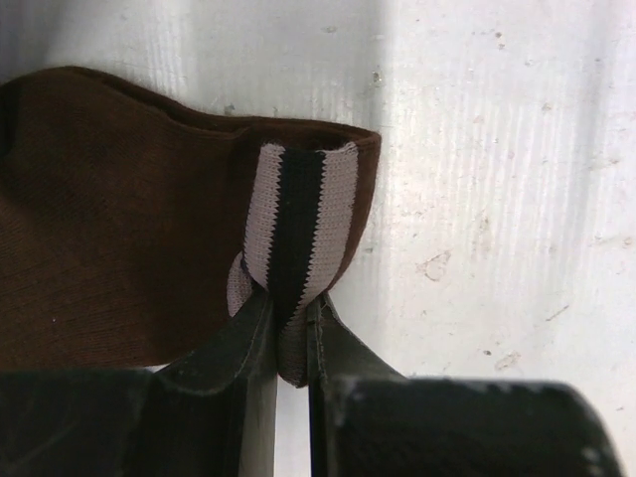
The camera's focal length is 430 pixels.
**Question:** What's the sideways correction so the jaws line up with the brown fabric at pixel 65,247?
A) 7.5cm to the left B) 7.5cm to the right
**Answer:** A

